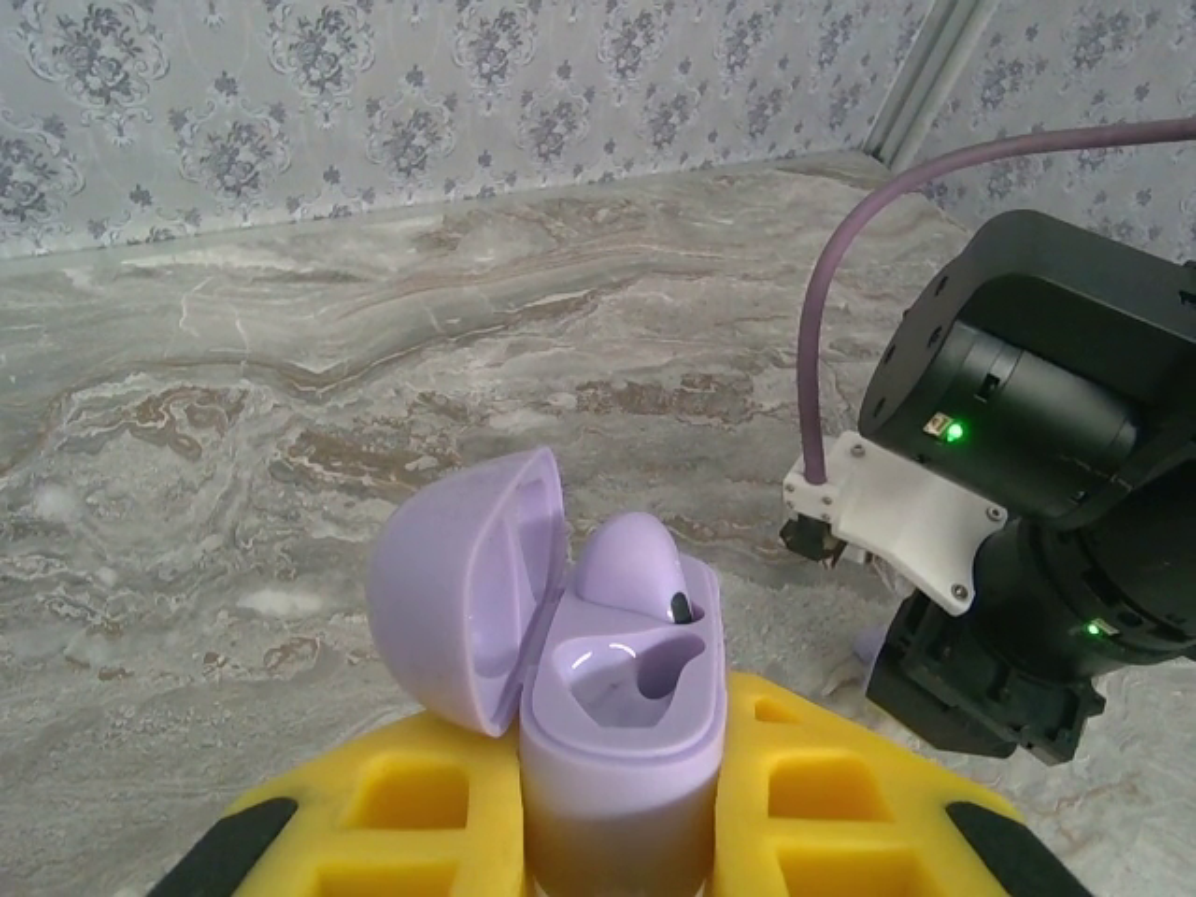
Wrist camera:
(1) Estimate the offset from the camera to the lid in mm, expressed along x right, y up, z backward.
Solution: -13, -11, -66
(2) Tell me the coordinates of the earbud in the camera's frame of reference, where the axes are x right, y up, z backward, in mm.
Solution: 2, -14, -83
